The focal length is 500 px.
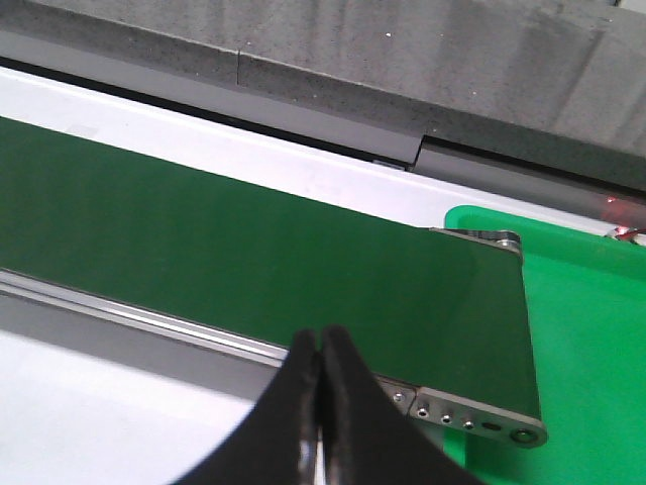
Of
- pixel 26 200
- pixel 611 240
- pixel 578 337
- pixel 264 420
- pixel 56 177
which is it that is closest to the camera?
pixel 264 420

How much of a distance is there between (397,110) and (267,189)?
8.05 inches

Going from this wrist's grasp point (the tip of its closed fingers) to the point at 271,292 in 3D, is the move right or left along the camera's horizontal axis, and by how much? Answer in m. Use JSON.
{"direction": "left", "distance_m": 0.036}

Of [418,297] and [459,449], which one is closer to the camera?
[459,449]

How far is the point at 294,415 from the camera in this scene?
78 mm

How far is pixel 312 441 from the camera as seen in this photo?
7.9cm

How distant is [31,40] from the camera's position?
23.17 inches

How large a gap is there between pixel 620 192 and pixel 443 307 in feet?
1.12

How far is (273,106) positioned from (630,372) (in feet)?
1.44

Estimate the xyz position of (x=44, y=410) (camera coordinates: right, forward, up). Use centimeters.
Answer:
(-17.5, 32.0, -11.5)

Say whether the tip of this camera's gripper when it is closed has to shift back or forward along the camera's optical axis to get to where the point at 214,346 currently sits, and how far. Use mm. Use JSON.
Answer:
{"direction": "forward", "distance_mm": 193}

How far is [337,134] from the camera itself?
0.59 meters

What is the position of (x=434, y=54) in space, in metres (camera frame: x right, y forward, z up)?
(0.145, 0.631, 0.223)

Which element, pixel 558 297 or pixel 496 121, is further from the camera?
pixel 496 121

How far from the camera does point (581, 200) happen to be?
57.6 cm

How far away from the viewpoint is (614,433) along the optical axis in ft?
1.22

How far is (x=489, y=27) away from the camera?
74.4 centimetres

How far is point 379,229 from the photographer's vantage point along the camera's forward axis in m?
0.40

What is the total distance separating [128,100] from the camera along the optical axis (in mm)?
607

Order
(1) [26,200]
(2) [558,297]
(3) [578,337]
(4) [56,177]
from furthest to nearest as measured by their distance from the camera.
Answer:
(2) [558,297], (3) [578,337], (4) [56,177], (1) [26,200]

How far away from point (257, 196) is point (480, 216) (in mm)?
230

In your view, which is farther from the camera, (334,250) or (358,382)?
(334,250)

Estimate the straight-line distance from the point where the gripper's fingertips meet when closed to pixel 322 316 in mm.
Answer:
212

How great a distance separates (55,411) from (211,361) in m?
0.10

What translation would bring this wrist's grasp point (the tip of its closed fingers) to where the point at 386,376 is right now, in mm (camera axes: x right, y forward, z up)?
(37, 184, -56)

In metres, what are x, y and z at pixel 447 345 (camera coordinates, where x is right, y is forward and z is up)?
(0.084, 0.325, -0.074)

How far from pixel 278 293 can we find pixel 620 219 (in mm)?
451
